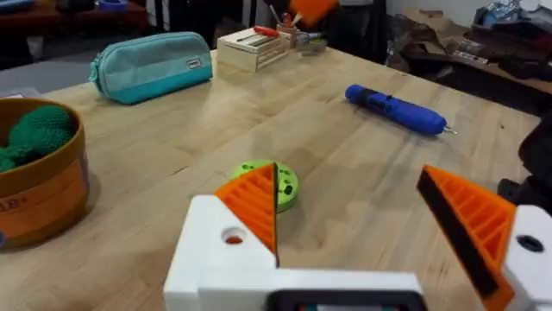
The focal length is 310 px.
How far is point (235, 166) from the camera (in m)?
0.46
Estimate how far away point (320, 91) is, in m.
0.72
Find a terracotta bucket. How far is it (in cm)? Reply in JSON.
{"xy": [39, 194], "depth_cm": 26.2}
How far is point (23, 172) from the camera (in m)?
0.24
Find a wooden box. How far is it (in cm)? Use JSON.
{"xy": [252, 47], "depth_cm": 73.6}
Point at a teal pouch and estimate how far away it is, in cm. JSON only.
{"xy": [151, 64], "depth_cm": 55.2}
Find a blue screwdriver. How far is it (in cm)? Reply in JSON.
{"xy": [397, 110], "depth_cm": 62.2}
